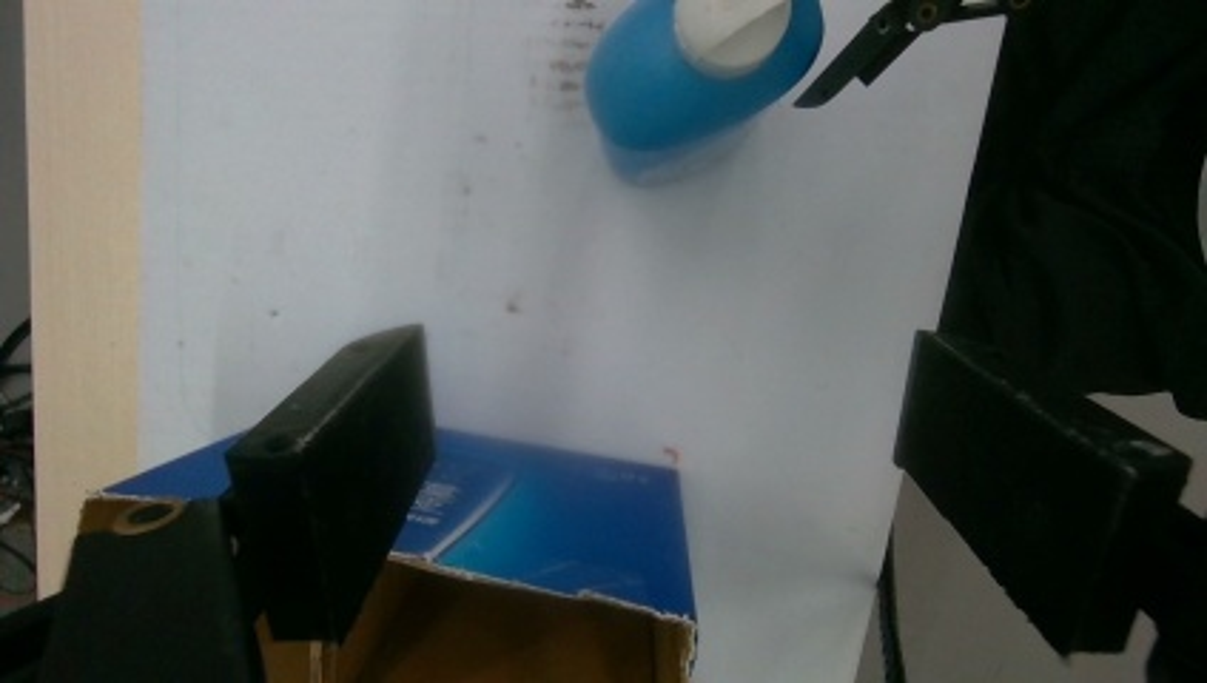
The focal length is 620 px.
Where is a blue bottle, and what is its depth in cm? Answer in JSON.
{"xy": [698, 61], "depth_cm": 18.4}
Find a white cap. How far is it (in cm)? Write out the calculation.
Pixel: (730, 32)
Endpoints: (678, 38), (781, 38)
Size in pixels = 781 − 678 = 103 px
Physical size ≈ 2.9 cm
Depth = focal length × physical size / size in pixels = 620 × 2.9 / 103 = 17.5 cm
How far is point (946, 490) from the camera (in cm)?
9.1
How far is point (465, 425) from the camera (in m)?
0.400
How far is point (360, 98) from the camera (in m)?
0.371
